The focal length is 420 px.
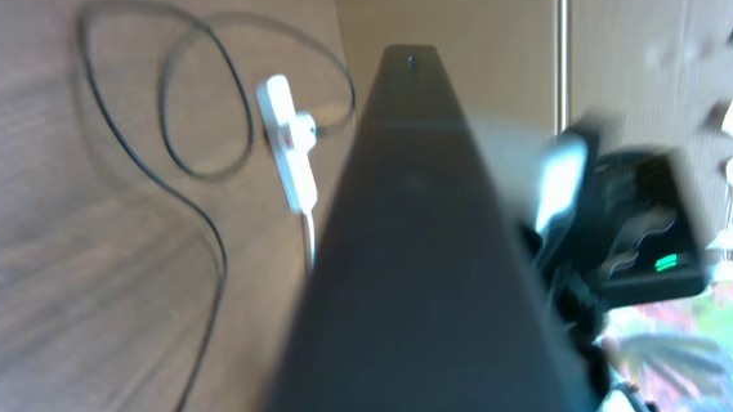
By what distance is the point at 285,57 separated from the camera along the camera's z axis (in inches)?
26.72

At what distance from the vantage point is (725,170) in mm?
775

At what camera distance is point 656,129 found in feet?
2.57

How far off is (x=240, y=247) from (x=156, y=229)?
0.14 m

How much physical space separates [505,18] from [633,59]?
24.4cm

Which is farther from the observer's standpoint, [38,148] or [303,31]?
[303,31]

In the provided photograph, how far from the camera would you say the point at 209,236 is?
0.51m

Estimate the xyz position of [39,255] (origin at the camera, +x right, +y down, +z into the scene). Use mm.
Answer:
(-255, 39, 329)

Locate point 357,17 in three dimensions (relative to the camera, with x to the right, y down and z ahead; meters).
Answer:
(-0.019, -0.396, 0.874)

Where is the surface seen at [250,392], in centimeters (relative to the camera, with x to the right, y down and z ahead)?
(-15.6, 25.1, 56.8)

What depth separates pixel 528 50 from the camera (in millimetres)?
794

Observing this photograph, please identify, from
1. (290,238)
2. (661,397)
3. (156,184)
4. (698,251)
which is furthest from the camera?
(661,397)

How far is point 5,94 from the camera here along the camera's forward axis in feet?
1.02

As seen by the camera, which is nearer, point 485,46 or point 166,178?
point 166,178

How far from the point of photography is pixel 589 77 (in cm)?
78.1

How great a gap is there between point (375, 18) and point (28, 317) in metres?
0.77

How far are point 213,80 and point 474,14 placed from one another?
21.00 inches

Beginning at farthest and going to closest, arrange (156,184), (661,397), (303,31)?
1. (661,397)
2. (303,31)
3. (156,184)

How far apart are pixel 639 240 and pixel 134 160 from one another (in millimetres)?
421

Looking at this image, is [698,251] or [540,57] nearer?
[698,251]

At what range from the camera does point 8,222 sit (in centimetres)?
31.1

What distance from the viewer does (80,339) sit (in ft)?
1.17

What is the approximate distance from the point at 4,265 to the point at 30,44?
17.0 cm
